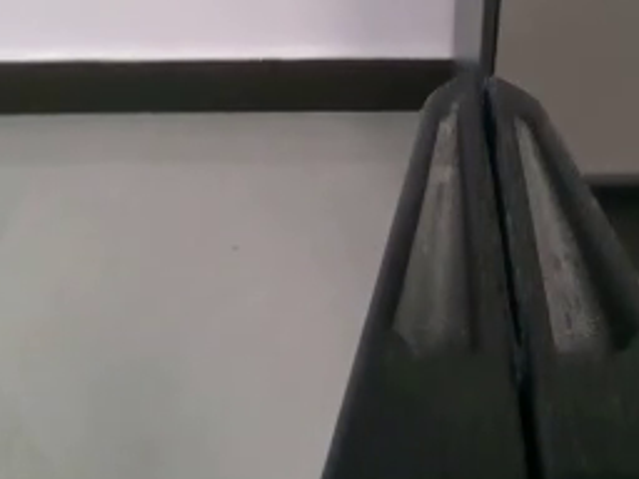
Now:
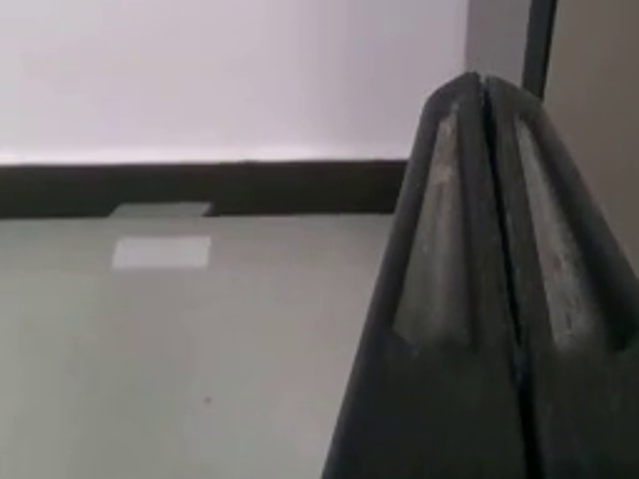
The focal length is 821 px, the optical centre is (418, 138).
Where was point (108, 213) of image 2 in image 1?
[153, 108]
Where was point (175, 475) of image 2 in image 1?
[210, 300]
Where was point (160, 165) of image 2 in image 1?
[196, 62]
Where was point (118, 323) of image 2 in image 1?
[160, 189]
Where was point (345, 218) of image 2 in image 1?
[354, 112]
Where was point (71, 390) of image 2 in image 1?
[121, 238]
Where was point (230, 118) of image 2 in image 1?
[256, 21]
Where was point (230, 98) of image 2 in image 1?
[257, 2]
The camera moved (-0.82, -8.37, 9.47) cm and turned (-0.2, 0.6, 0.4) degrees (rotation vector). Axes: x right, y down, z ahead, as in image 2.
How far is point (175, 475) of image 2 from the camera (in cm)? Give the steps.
Match in image 1: (210, 300)
Lens distortion: small
Corrected for the turn = (210, 300) rotated by (0.2, -0.6, -0.4) degrees = (202, 299)
Parallax in y = 299 - 475 = -176 px
Pixels from centre = 299 - 138 = 161 px
Depth = (focal length · move down - pixels from centre · move ahead) / parallax = (821 · (-8.37) - 161 · 9.47) / (-176) = (-6871.77 - 1524.67) / (-176) = -8396.44 / (-176) = 47.7 cm
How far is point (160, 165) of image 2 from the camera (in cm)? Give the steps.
Match in image 1: (196, 62)
Lens distortion: small
Corrected for the turn = (196, 62) rotated by (0.2, -0.6, -0.4) degrees = (186, 60)
Parallax in y = 60 - 165 = -105 px
Pixels from centre = 60 - 138 = -78 px
Depth = (focal length · move down - pixels from centre · move ahead) / parallax = (821 · (-8.37) - (-78) · 9.47) / (-105) = (-6871.77 - (-738.66)) / (-105) = -6133.11 / (-105) = 58.4 cm
